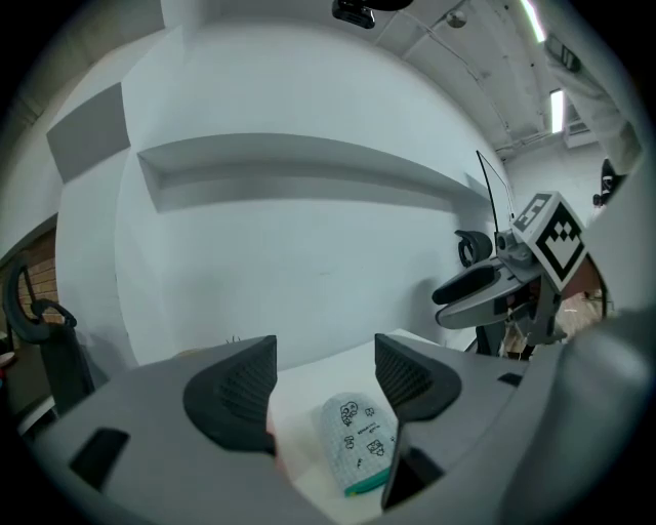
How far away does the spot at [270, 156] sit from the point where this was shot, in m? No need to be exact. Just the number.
0.44

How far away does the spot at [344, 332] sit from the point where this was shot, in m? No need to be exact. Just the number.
0.58

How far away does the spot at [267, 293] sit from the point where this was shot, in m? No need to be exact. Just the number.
0.48

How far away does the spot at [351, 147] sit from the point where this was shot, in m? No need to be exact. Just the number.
0.45

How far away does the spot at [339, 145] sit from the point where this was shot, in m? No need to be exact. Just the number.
0.43

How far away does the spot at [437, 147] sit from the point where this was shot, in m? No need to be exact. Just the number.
0.65

